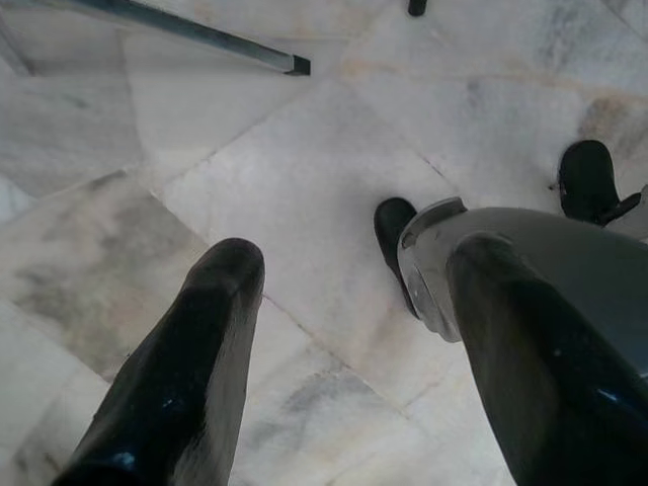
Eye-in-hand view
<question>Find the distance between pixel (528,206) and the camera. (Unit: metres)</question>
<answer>Estimated at 0.585 metres.</answer>
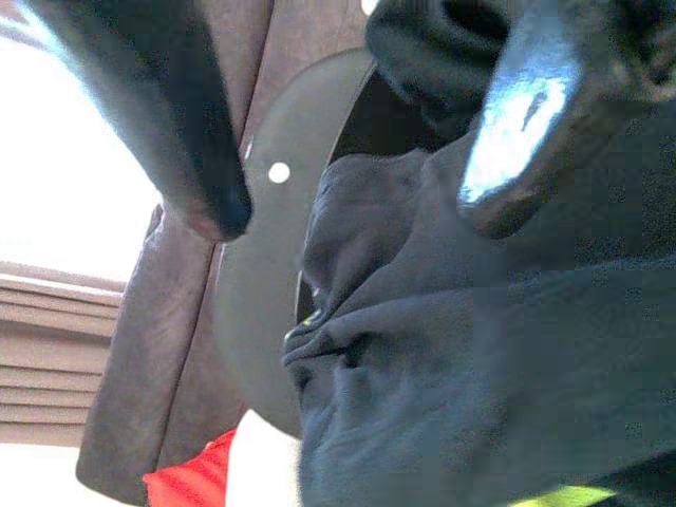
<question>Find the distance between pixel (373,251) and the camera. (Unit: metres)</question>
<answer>Estimated at 0.161 metres.</answer>
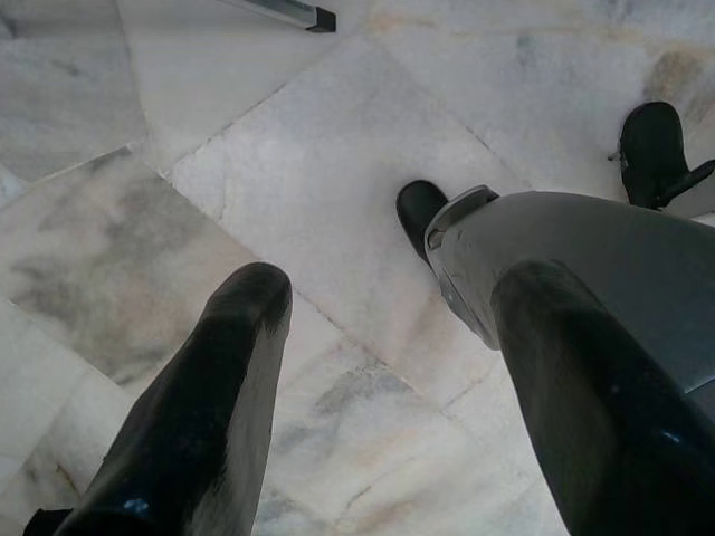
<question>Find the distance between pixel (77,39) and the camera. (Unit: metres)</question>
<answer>Estimated at 0.549 metres.</answer>
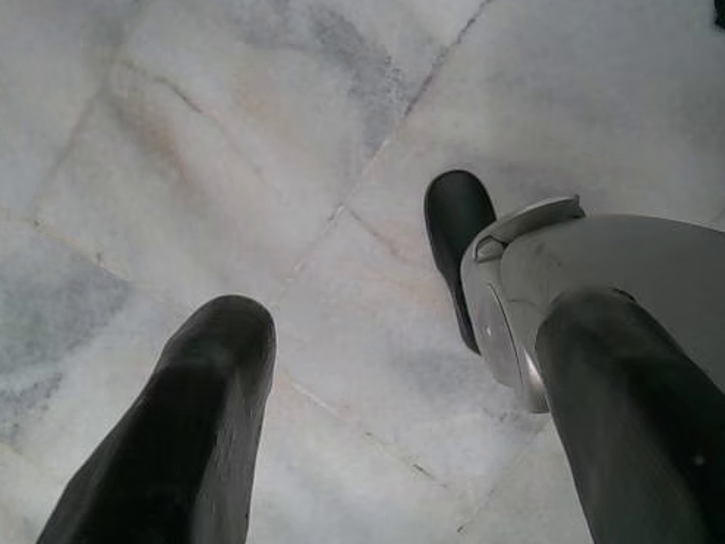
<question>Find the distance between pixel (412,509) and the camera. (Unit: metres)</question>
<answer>Estimated at 0.625 metres.</answer>
